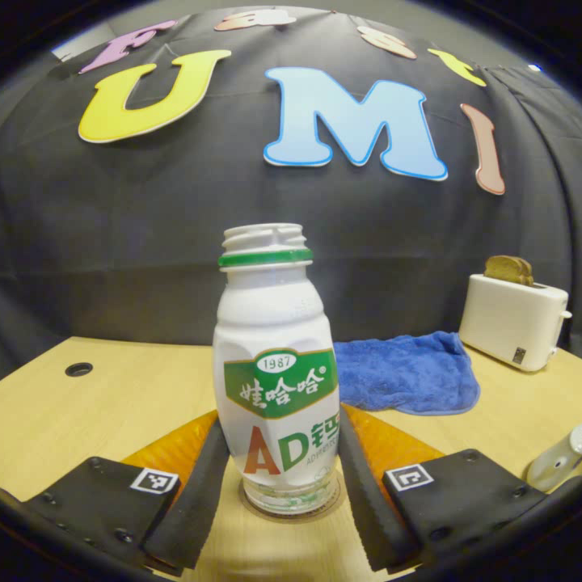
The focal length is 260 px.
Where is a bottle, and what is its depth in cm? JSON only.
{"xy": [277, 386], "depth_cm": 9.1}
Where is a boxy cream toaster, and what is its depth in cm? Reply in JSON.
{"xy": [496, 334], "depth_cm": 38.3}
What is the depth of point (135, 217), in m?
0.421
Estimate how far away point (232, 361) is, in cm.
9.5
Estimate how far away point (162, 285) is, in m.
0.462
